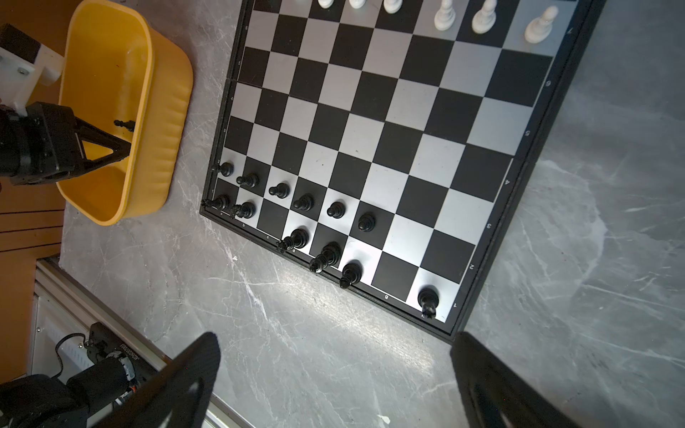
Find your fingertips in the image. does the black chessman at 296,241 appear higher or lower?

Higher.

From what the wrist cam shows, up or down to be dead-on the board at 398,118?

Up.

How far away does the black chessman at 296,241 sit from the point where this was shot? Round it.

25 cm.

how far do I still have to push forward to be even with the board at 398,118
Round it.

17 cm.

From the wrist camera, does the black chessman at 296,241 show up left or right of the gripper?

Left.

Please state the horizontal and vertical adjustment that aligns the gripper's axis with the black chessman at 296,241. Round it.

Left 4 cm, down 5 cm.

